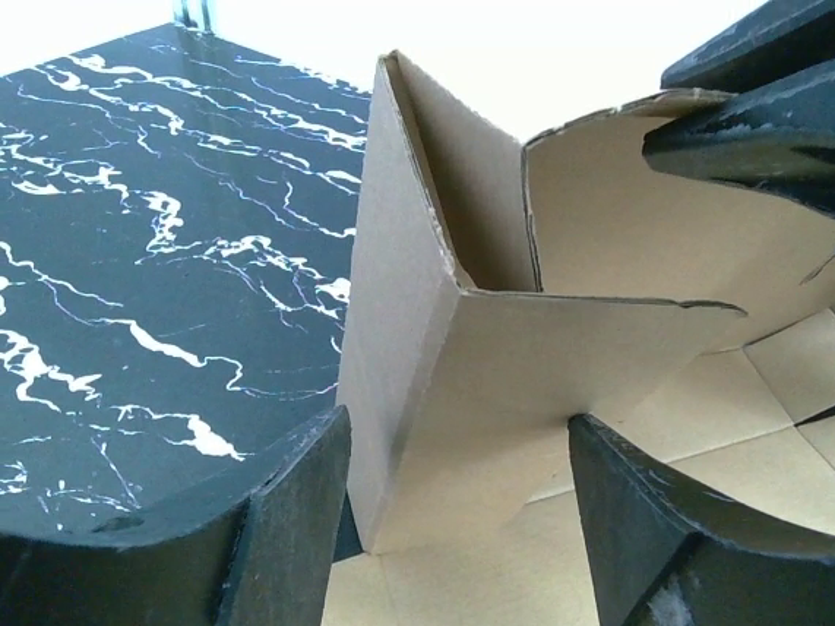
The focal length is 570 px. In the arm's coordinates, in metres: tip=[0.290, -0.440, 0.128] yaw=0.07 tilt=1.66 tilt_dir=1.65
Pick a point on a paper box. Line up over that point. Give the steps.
Paper box: at (531, 274)
Spot straight below the gripper: (462, 430)
Gap right in the image ≈ 0.005 m
Gap up in the image ≈ -0.001 m
Image right, in the arm's axes = (cos(yaw), sin(yaw)) = (cos(0.07), sin(0.07)) = (0.998, 0.070)
Image up, in the arm's axes = (-sin(yaw), cos(yaw)) = (-0.070, 0.998)
Move = gap right × image right + gap up × image up = 0.005 × (0.998, 0.070) + (-0.001) × (-0.070, 0.998) = (0.005, -0.001) m
Target = tip + move = (0.290, -0.440) + (0.005, -0.001) = (0.295, -0.441) m
Length of the move = √(0.005² + (-0.001)²) = 0.005 m
Already lined up (within 0.02 m)? 0.005 < 0.02, so yes
